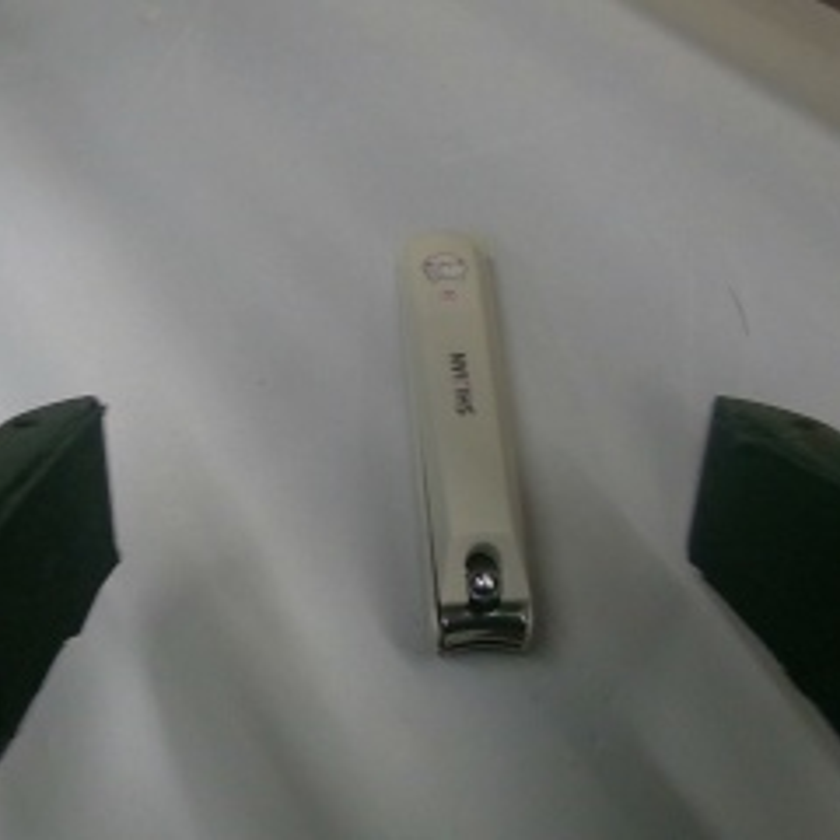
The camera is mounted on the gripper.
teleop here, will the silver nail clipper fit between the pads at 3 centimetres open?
Yes.

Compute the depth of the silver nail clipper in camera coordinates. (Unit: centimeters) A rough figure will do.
About 11 centimetres from the camera.

